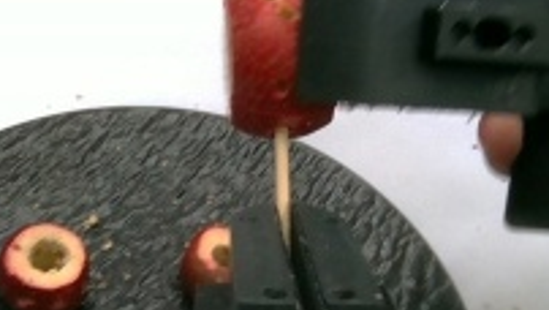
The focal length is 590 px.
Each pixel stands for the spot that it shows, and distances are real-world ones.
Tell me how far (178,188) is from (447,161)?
5.90 inches

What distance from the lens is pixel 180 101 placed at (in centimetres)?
30.5

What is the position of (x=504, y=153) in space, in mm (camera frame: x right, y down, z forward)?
(57, 0, 154)

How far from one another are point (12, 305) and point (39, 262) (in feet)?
0.052

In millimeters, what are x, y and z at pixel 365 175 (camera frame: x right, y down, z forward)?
(43, 11, 293)

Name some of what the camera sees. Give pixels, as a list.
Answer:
- thin wooden skewer (278, 172)

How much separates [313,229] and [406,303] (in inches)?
5.23

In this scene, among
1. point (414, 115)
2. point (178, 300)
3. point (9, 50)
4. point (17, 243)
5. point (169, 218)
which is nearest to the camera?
point (17, 243)

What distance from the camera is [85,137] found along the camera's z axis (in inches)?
9.47

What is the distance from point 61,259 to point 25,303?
1.9 centimetres

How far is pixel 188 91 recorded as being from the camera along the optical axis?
31.3cm

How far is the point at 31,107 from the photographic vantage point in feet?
0.903

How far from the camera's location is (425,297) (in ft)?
0.702

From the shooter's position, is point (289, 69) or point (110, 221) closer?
point (289, 69)

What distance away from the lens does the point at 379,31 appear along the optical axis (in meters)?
0.097

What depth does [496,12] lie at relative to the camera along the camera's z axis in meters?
0.100

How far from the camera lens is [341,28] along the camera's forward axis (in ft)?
0.324

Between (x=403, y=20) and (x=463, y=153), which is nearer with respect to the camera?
(x=403, y=20)
